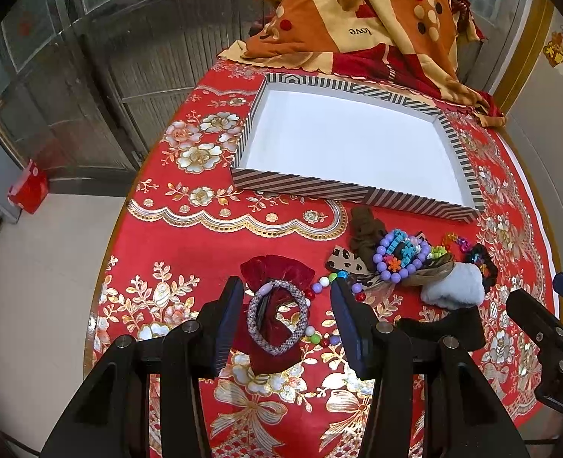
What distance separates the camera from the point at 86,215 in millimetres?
1186

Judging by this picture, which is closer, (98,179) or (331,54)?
(331,54)

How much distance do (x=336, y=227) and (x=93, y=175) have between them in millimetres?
1765

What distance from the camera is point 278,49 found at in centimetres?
41.6

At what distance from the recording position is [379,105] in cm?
35.2

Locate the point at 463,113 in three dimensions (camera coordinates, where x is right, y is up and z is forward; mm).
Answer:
(452, 288, 394)

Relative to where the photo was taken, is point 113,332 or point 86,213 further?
point 86,213

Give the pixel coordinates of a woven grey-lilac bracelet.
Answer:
(277, 317)

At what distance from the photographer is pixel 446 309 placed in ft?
0.673

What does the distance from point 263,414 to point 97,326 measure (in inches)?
7.74

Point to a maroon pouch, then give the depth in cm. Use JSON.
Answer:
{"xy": [277, 269], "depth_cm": 21.0}

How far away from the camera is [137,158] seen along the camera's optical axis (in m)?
1.149

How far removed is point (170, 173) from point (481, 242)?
1.458 ft

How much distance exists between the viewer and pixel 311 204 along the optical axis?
26.1 cm

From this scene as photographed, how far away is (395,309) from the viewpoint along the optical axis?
20.8 centimetres

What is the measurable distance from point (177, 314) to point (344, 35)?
62.6cm

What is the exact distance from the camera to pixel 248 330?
0.173m

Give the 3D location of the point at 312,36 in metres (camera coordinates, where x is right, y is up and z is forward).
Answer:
(0.068, 0.438, 0.395)

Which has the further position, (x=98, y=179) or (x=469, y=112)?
(x=98, y=179)
